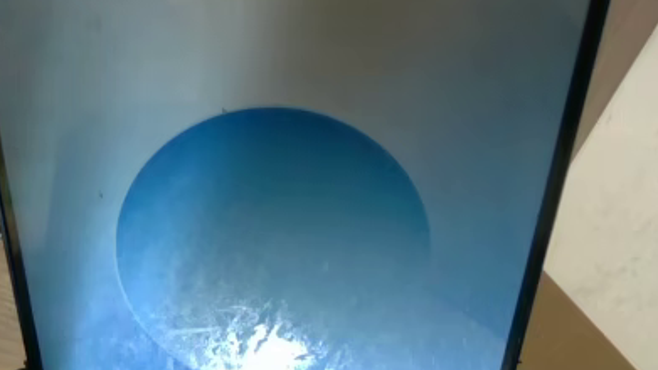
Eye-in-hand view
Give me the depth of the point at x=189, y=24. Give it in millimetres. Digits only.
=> 66
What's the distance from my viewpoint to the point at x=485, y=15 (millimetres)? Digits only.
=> 68
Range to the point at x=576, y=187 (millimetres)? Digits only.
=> 737
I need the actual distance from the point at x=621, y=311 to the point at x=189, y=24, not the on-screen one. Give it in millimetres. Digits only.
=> 909
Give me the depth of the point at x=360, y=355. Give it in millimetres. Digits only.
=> 82
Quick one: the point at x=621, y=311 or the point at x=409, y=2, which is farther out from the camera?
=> point at x=621, y=311
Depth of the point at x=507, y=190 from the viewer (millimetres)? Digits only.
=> 75
